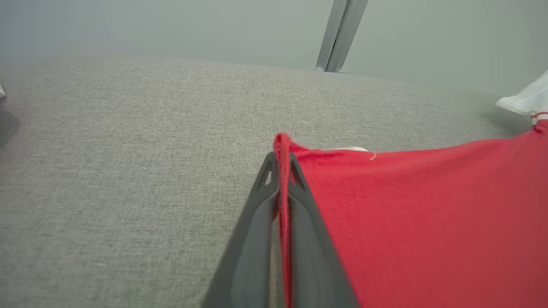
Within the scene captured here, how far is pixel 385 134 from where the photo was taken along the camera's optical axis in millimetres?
180

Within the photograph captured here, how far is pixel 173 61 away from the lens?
0.24 meters

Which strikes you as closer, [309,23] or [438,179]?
[438,179]

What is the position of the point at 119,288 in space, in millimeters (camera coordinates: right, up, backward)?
(-69, -63, -89)

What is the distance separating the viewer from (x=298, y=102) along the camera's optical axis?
0.653 ft

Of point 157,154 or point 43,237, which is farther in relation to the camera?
point 157,154

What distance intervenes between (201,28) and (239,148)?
428mm

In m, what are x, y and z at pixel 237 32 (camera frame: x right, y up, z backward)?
(-0.082, 0.263, -0.472)

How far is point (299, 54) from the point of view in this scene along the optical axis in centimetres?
52.4

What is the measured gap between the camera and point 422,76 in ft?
1.98

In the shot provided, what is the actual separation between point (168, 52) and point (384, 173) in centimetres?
53.3

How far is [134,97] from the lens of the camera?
17.7 cm

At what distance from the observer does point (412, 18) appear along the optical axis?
0.48 m

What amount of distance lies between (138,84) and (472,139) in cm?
32.1

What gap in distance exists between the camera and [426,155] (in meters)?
0.16

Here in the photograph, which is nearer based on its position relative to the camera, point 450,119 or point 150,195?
point 150,195

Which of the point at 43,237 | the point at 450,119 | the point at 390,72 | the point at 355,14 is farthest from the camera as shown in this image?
the point at 390,72

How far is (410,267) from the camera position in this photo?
0.336 feet

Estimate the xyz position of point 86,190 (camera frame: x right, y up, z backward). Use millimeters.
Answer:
(-108, -25, -116)

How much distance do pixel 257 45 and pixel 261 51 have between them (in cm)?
1.7

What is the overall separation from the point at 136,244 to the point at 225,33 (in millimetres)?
483

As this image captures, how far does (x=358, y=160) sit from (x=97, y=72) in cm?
25.8

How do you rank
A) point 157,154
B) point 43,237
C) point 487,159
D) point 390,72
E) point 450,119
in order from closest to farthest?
1. point 43,237
2. point 157,154
3. point 487,159
4. point 450,119
5. point 390,72
